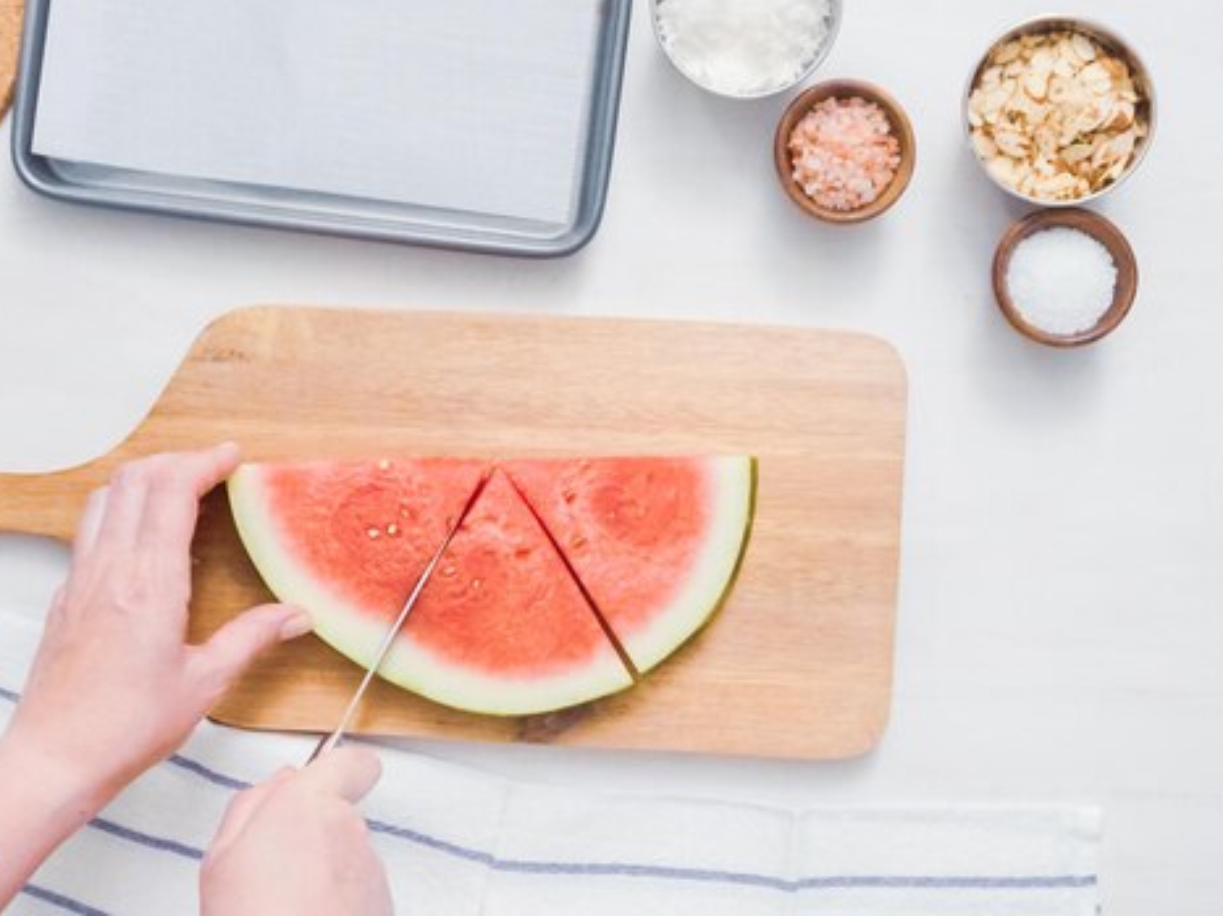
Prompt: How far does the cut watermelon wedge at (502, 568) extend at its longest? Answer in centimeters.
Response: roughly 20.4 cm

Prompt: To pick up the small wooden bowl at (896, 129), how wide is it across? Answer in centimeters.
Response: roughly 6.0 cm

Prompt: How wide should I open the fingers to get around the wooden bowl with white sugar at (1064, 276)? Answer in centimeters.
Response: roughly 6.0 cm

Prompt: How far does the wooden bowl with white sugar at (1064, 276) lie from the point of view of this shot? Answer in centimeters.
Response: roughly 97.2 cm

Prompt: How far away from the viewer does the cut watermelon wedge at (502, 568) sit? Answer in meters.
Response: roughly 0.986 m

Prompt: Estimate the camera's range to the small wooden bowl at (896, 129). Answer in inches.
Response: roughly 38.4 in

